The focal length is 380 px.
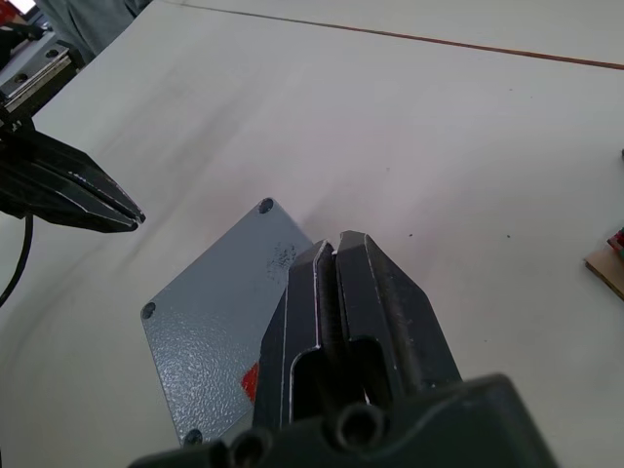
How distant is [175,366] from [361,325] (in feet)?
0.284

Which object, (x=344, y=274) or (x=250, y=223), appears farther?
(x=250, y=223)

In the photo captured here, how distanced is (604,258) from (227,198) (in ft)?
0.642

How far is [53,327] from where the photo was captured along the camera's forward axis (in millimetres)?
231

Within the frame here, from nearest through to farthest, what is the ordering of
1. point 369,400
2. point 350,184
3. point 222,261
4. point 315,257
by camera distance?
point 369,400 → point 315,257 → point 222,261 → point 350,184

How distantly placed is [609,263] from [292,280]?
141mm

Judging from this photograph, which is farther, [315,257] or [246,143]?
[246,143]

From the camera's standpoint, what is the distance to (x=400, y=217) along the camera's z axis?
0.195 meters

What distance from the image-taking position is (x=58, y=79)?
18.5cm

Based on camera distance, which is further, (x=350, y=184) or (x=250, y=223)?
(x=350, y=184)

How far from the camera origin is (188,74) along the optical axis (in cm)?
35.6

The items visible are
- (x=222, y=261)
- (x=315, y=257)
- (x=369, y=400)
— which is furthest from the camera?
(x=222, y=261)

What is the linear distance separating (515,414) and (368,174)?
7.17 inches

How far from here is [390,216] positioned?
0.197m

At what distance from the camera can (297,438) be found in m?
0.052

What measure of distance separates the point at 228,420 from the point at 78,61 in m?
0.189

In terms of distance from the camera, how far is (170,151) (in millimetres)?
288

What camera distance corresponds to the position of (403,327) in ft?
0.204

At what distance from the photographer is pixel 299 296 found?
0.247 feet

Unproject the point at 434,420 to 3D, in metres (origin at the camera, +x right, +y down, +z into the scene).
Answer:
(0.015, 0.023, 0.047)

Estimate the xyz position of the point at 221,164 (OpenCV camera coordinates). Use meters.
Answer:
(-0.062, -0.046, 0.263)

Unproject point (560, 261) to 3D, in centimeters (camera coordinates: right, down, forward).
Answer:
(10.6, 1.3, 16.2)

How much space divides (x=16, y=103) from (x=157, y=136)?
13.4 cm
